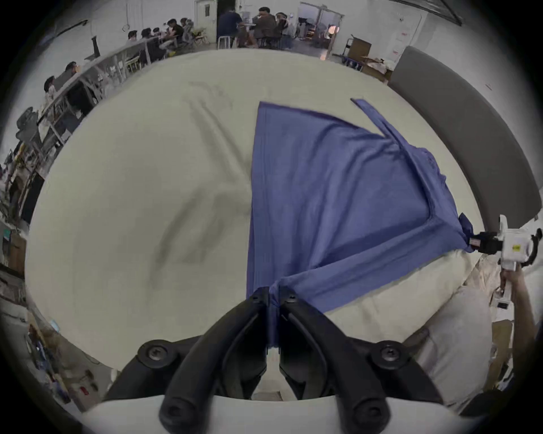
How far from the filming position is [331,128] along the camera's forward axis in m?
0.279

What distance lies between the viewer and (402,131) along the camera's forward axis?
0.385 meters

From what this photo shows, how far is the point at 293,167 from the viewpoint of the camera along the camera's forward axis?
0.752ft

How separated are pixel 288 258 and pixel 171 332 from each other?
0.515 feet

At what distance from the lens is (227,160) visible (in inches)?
8.63

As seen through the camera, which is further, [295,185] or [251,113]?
[251,113]

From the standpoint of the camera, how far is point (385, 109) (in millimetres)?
450

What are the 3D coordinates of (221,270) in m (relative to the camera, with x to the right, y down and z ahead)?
(-0.053, 0.057, 0.160)

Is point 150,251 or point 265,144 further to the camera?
point 265,144

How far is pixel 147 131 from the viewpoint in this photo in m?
0.236

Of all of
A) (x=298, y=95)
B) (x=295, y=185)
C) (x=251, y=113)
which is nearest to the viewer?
(x=295, y=185)

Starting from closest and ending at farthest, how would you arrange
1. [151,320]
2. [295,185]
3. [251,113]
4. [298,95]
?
[151,320] → [295,185] → [251,113] → [298,95]

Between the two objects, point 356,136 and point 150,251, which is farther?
point 356,136

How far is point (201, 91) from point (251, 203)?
1.233ft

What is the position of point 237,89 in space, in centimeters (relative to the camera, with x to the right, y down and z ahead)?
(-8.9, -32.9, 32.4)

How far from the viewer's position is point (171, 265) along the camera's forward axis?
0.153 m

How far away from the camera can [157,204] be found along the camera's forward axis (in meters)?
0.179

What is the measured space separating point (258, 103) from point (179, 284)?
1.203ft

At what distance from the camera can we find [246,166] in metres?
0.219

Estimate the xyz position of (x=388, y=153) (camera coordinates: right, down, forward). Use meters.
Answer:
(0.266, -0.146, 0.287)

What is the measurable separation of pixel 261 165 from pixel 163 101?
1.177ft

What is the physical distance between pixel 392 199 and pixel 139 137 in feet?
1.614

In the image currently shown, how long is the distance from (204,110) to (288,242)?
0.315 meters
